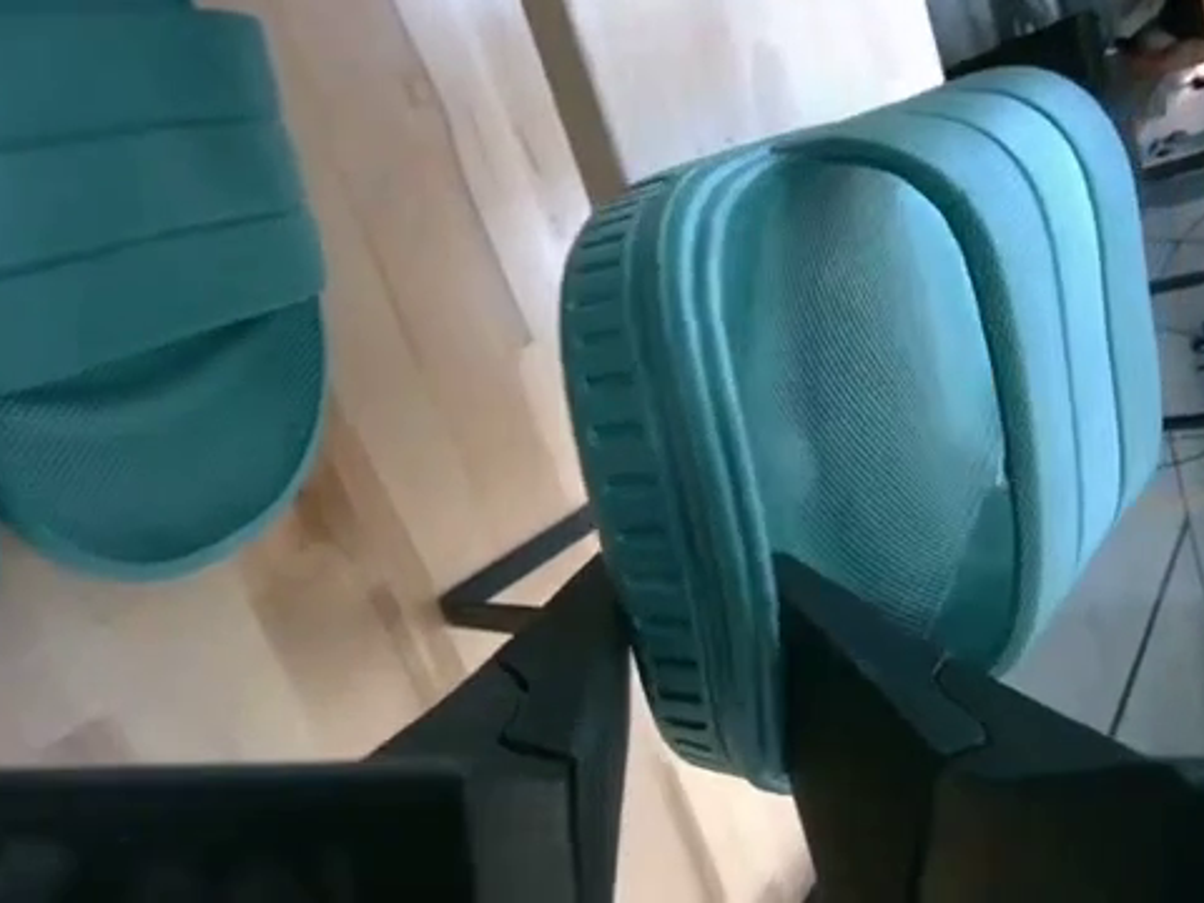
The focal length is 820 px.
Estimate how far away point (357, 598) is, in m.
0.266
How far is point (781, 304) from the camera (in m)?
0.115
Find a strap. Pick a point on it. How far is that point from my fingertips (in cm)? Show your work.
Where the fingertips would meet: pixel (715, 584), depth: about 10.9 cm
Strap: pixel (13, 334), depth: about 17.7 cm
Forward = object depth - fingertip depth = 17.7 - 10.9 = 6.8 cm
Right of the fingertips: about -14.7 cm
Down from the fingertips: about -4.3 cm
Distance = sqrt(forward^2 + right^2 + down^2) = sqrt(6.8^2 + (-14.7)^2 + (-4.3)^2) = 16.8 cm
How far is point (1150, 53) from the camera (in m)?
2.411
